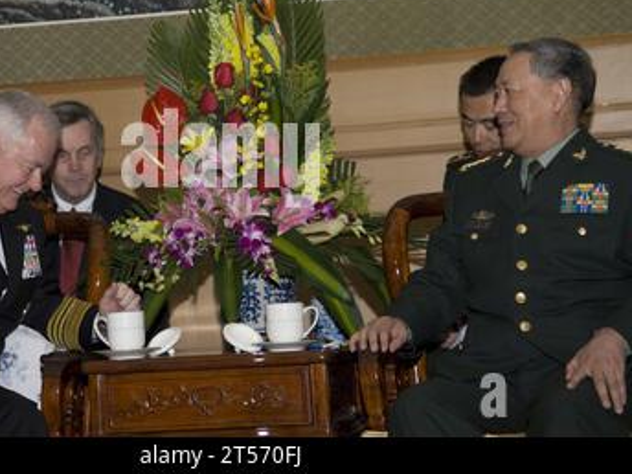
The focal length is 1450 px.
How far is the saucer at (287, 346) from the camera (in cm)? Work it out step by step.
Edge pixels: (261, 347), (313, 344)
Actual span ~ 14.5 cm
Span in the image = sqrt((313 - 261)**2 + (347 - 344)**2) = 52 px
Depth = focal length * actual span / span in the image = 1450 * 14.5 / 52 = 404.3 cm
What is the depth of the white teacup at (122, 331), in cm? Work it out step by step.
Edge pixels: (93, 329), (145, 329)
Actual span ~ 15.1 cm
Span in the image = 145 - 93 = 52 px
Depth = focal length * actual span / span in the image = 1450 * 15.1 / 52 = 421.1 cm
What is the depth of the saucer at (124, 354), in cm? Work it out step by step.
Edge pixels: (97, 354), (157, 352)
Actual span ~ 17.0 cm
Span in the image = sqrt((157 - 97)**2 + (354 - 352)**2) = 60 px
Depth = focal length * actual span / span in the image = 1450 * 17.0 / 60 = 410.8 cm
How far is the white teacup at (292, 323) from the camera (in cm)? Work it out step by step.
Edge pixels: (265, 321), (318, 321)
Actual span ~ 15.0 cm
Span in the image = 318 - 265 = 53 px
Depth = focal length * actual span / span in the image = 1450 * 15.0 / 53 = 410.4 cm
